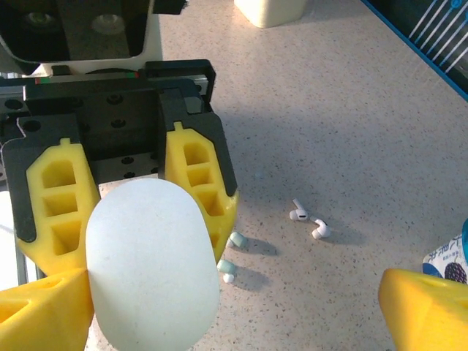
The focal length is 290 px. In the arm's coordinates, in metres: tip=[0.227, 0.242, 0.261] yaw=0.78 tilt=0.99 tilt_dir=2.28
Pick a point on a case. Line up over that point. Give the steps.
Case: at (150, 263)
Going straight down, the gripper lands at: (215, 326)
Offset right in the picture: about -0.028 m
Offset up in the picture: about 0.006 m
Picture right, in the arm's axes = (cos(yaw), sin(yaw)) = (cos(0.78), sin(0.78)) = (0.711, 0.703)
Picture up, in the arm's axes = (-sin(yaw), cos(yaw)) = (-0.703, 0.711)
Move = offset right * picture right + offset up * picture up = -0.028 * (0.711, 0.703) + 0.006 * (-0.703, 0.711) = (-0.024, -0.015) m
Target = tip + move = (0.227, 0.242) + (-0.024, -0.015) = (0.203, 0.227) m
Distance to move = sqrt((-0.024)^2 + (-0.015)^2) = 0.028 m
Lined up to begin with (within 0.02 m)? 0.028 >= 0.02, so no
